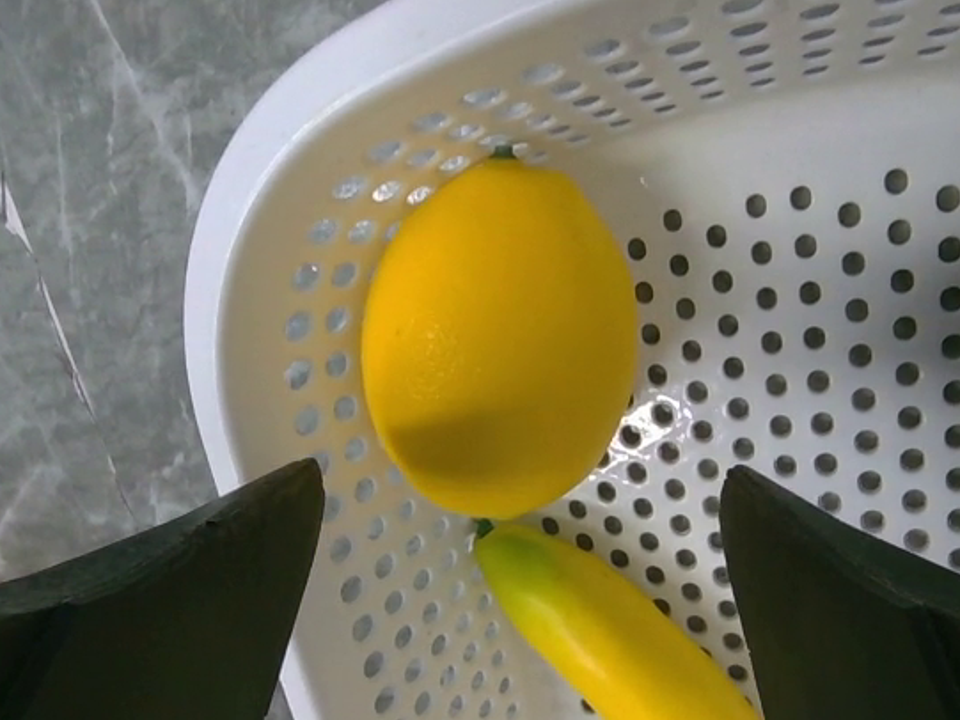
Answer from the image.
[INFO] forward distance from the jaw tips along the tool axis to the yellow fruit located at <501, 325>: 0.022 metres.
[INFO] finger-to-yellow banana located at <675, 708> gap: 0.094 metres.
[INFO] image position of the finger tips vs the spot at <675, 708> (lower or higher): Higher.
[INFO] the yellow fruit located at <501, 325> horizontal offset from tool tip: 0.003 metres left.
